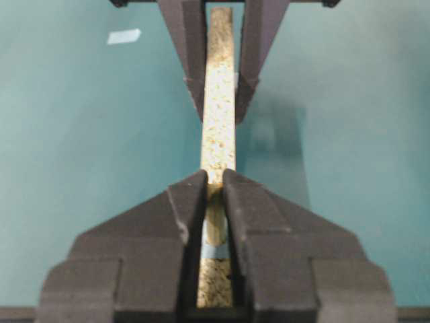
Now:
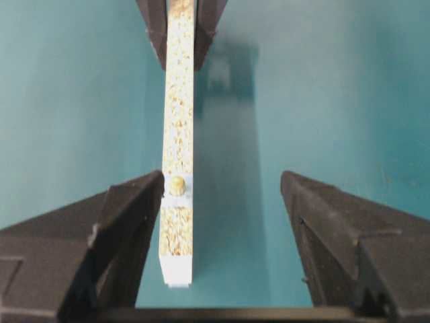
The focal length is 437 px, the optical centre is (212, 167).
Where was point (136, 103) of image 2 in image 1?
[172, 163]
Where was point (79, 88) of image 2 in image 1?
[114, 148]
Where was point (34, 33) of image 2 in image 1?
[74, 98]
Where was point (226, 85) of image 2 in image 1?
[270, 144]
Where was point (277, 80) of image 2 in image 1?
[328, 138]
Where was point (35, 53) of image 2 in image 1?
[73, 116]
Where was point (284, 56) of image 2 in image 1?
[335, 115]
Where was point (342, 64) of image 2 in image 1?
[401, 122]
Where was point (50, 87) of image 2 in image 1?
[84, 147]
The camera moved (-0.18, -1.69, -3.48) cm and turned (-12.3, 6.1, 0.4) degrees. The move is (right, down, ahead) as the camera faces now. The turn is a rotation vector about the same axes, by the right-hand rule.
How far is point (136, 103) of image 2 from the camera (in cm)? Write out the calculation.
In image 1: (172, 163)
Lens distortion: small
Corrected for the turn = (172, 163) rotated by (12.3, -6.1, -0.4) degrees = (122, 67)
Parallax in y = 67 - 103 = -36 px
Pixels from centre = 67 - 167 = -100 px
Depth = (focal length * move down - pixels from centre * move ahead) / parallax = (437 * (-1.69) - (-100) * (-3.48)) / (-36) = (-738.53 - 348) / (-36) = -1086.53 / (-36) = 30.2 cm
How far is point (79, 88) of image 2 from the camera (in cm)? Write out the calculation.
In image 1: (114, 148)
Lens distortion: small
Corrected for the turn = (114, 148) rotated by (12.3, -6.1, -0.4) degrees = (59, 50)
Parallax in y = 50 - 88 = -38 px
Pixels from centre = 50 - 167 = -117 px
Depth = (focal length * move down - pixels from centre * move ahead) / parallax = (437 * (-1.69) - (-117) * (-3.48)) / (-38) = (-738.53 - 407.16) / (-38) = -1145.69 / (-38) = 30.1 cm
